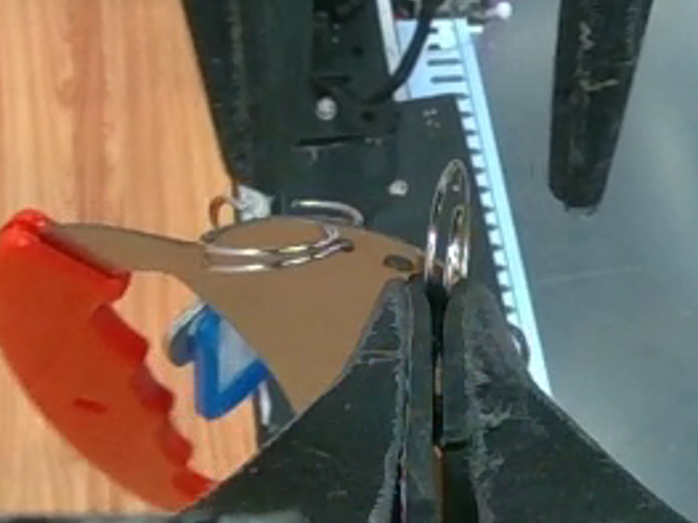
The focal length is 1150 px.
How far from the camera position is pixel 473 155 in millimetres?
573

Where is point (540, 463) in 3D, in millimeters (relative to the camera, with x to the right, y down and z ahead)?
(15, 15, 89)

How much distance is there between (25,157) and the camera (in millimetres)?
552

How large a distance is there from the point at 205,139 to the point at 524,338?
0.182m

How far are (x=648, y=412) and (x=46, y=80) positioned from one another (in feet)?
1.082

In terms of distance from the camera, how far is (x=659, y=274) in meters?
0.553

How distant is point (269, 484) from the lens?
3.38 inches

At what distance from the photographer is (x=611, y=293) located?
0.545 m

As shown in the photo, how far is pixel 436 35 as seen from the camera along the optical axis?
605 millimetres

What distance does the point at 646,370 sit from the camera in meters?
0.530

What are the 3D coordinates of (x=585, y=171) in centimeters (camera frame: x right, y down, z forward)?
(2.5, -1.0, 11.9)

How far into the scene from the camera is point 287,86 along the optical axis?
12.3 centimetres

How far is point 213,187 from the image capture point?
0.556 metres

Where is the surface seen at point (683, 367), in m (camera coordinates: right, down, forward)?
(0.157, 0.049, 0.532)

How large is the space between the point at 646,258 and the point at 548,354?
2.96 inches
